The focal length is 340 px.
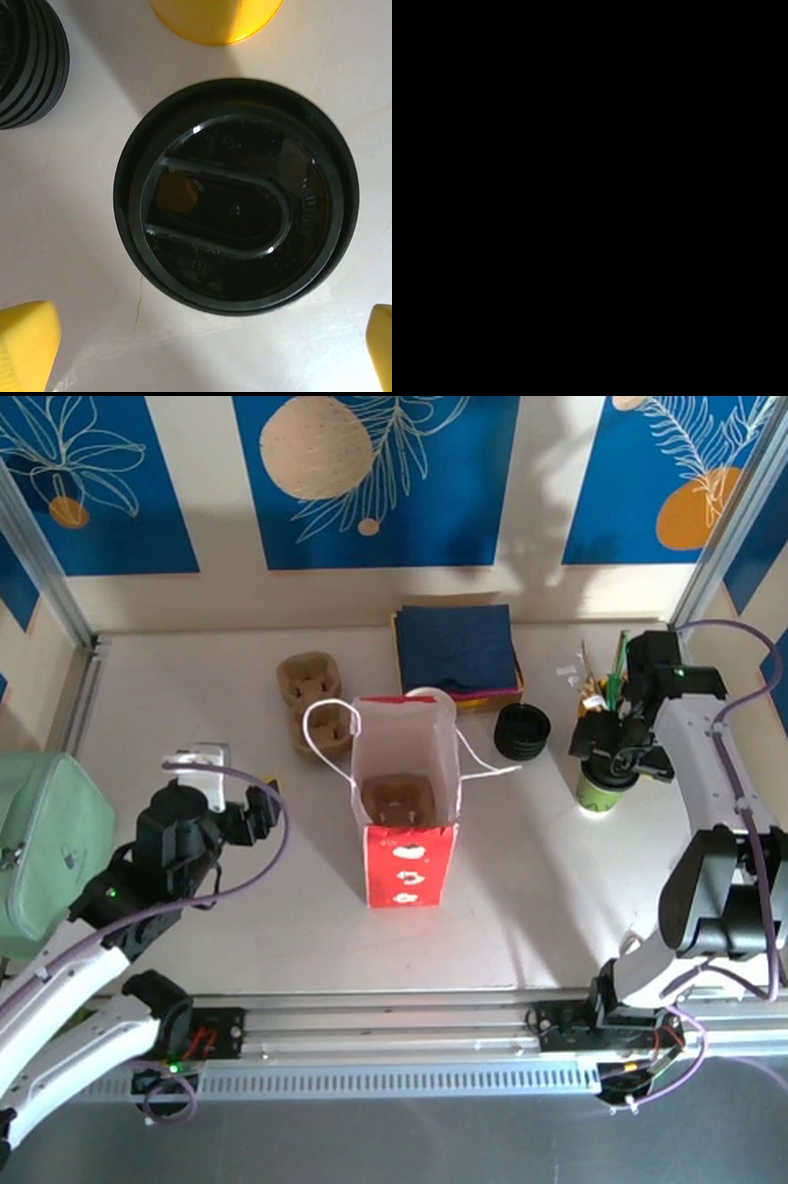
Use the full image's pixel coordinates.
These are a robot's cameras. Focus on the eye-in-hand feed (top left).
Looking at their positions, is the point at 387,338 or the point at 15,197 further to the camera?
the point at 15,197

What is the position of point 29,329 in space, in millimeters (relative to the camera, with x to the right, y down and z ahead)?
(-40, 32, 82)

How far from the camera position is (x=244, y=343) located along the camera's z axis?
0.834 ft

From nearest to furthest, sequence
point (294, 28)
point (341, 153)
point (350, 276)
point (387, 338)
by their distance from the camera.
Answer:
point (387, 338) < point (341, 153) < point (294, 28) < point (350, 276)

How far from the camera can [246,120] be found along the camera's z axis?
0.348ft

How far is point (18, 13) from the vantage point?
167mm

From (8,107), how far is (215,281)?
0.146 m

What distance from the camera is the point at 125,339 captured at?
263 millimetres

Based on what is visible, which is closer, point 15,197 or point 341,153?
point 341,153

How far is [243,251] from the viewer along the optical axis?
4.49 inches

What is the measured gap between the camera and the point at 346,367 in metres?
0.250

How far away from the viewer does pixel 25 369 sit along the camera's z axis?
0.264ft

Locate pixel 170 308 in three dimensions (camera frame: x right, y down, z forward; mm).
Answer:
(-19, 84, 254)

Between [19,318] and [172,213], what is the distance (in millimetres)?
55

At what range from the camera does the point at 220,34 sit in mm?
197

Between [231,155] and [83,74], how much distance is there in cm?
16.0

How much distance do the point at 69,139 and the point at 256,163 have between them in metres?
0.168
